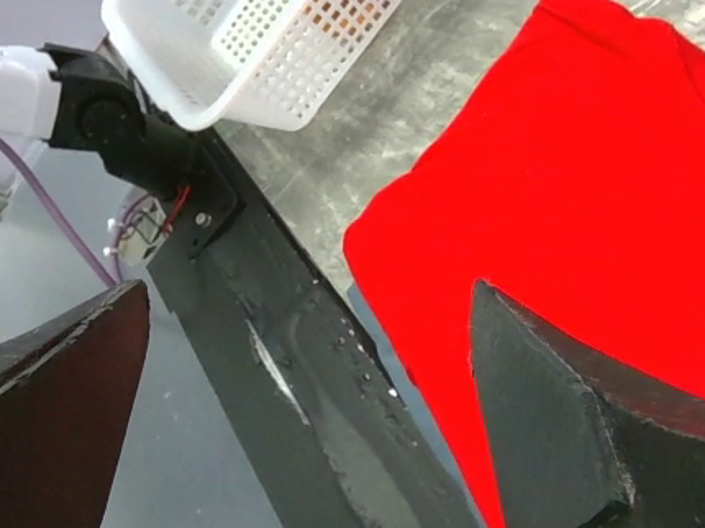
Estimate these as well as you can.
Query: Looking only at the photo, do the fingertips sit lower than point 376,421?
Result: no
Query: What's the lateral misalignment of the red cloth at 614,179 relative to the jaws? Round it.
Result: 0.14 m to the right
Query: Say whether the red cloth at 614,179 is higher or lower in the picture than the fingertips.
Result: higher
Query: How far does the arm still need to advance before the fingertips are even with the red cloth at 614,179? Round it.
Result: roughly 0.14 m
